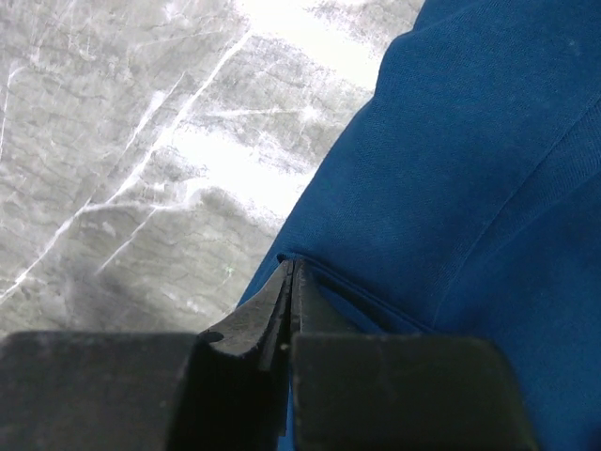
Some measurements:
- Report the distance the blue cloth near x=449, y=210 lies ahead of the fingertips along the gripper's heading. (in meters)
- 0.012 meters.
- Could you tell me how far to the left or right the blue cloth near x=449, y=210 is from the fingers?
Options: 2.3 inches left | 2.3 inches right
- 2.3 inches right
